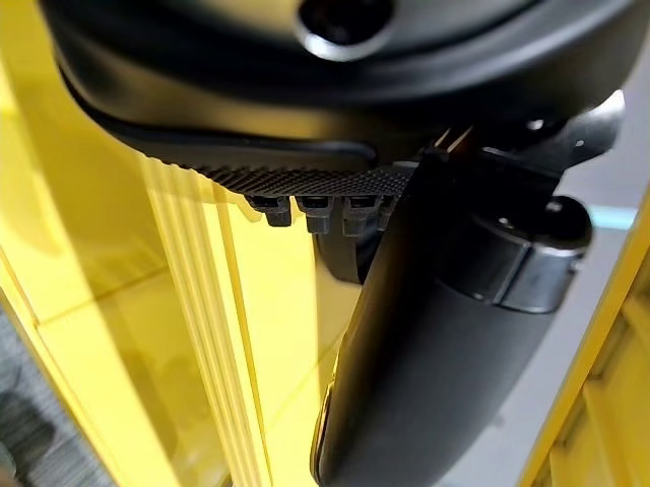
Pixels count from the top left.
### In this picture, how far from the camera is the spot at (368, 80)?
Roughly 4.6 cm from the viewpoint.

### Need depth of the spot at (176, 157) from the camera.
About 6.7 cm.

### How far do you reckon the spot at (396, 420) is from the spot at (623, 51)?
Somewhere around 9.1 cm.

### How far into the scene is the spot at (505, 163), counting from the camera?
Around 6.0 cm.

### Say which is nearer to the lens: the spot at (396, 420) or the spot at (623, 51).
The spot at (623, 51) is closer.

